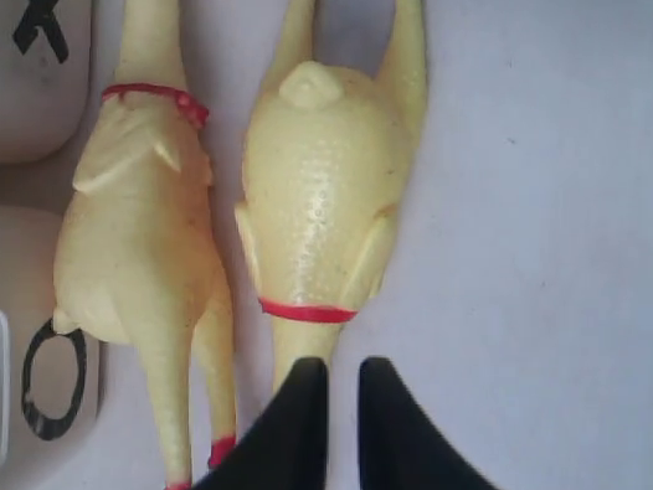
depth of point (258, 144) 285 mm
depth of point (467, 266) 333 mm
depth of point (390, 467) 87 mm
depth of point (112, 92) 305 mm
depth of point (127, 455) 376 mm
